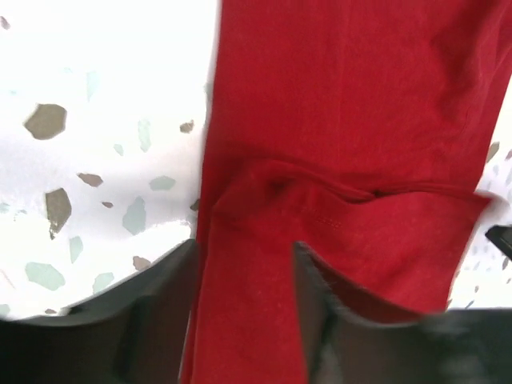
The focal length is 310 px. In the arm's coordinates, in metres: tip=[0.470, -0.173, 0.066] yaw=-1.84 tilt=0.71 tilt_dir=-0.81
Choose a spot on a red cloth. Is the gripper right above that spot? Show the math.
Red cloth: at (356, 108)
Spot straight below the gripper: (215, 217)
Offset right in the picture ≈ 0.102 m
Offset up in the picture ≈ 0.066 m
Picture right, in the arm's axes = (cos(yaw), sin(yaw)) = (cos(-1.84), sin(-1.84)) = (-0.266, -0.964)
Picture up, in the arm's axes = (-sin(yaw), cos(yaw)) = (0.964, -0.266)
Move = offset right × picture right + offset up × picture up = 0.102 × (-0.266, -0.964) + 0.066 × (0.964, -0.266) = (0.036, -0.116) m
Goal = tip + move = (0.470, -0.173) + (0.036, -0.116) = (0.506, -0.289) m
Distance to move = √(0.036² + (-0.116)²) = 0.121 m
Lined up (within 0.02 m)? 0.121 ≥ 0.02, so no
